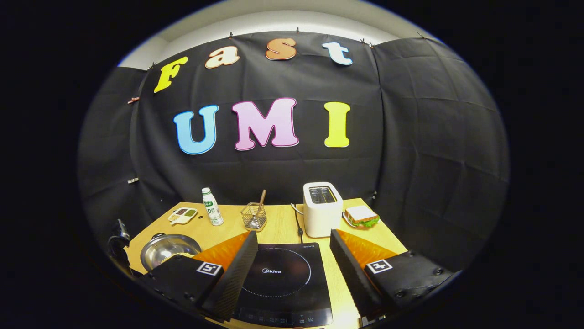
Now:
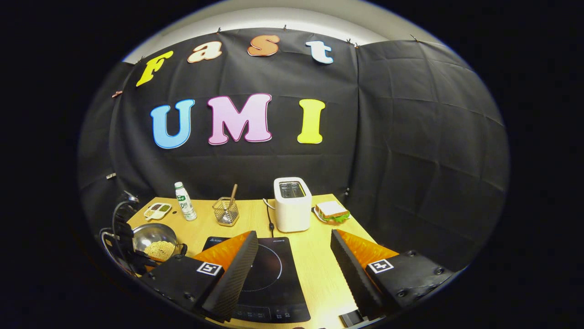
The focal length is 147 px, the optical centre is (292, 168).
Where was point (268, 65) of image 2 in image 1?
[288, 68]
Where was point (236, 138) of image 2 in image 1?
[263, 143]
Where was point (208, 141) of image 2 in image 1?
[235, 147]
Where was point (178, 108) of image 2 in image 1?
[202, 114]
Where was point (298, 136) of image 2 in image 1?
[325, 140]
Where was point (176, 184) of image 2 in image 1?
[203, 190]
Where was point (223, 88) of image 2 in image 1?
[246, 94]
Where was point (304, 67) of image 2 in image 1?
[324, 69]
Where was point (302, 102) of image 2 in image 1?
[327, 105]
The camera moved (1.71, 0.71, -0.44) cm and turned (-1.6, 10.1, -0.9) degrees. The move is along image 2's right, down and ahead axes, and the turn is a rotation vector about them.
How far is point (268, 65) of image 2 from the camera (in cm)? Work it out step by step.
Same point in image 1: (288, 68)
Lens distortion: too large to triangulate
Depth by eye ≈ 70.1 cm
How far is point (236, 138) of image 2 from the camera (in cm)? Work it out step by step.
Same point in image 1: (263, 143)
Lens distortion: too large to triangulate
Depth by eye ≈ 79.3 cm
